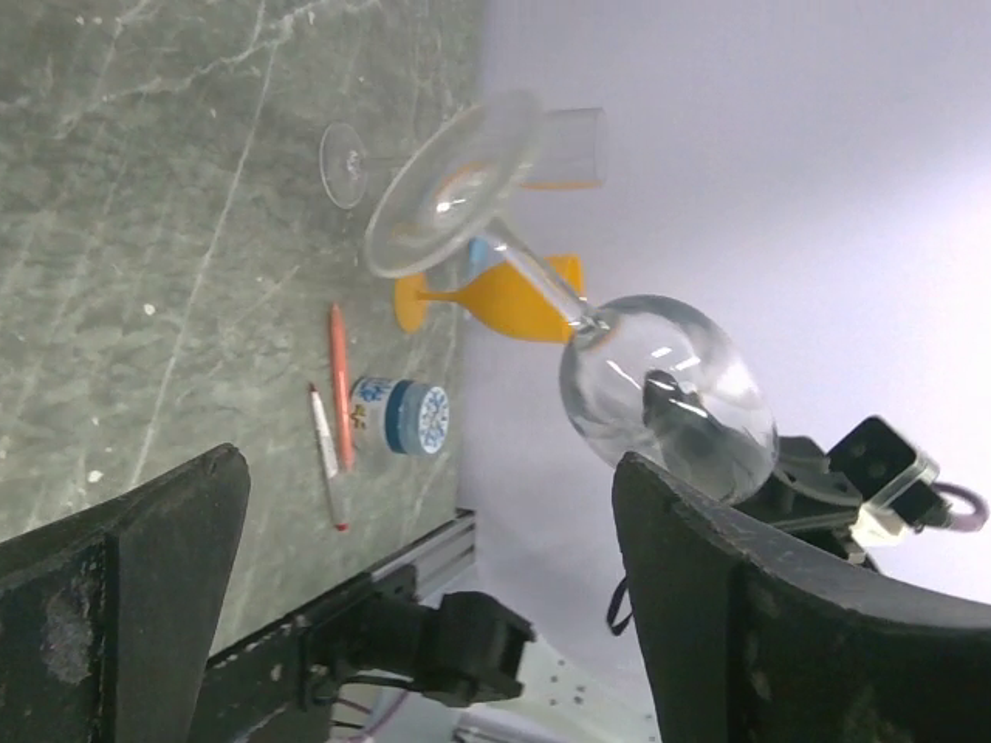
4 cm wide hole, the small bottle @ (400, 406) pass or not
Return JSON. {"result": false}
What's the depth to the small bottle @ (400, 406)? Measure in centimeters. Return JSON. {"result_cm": 55.4}
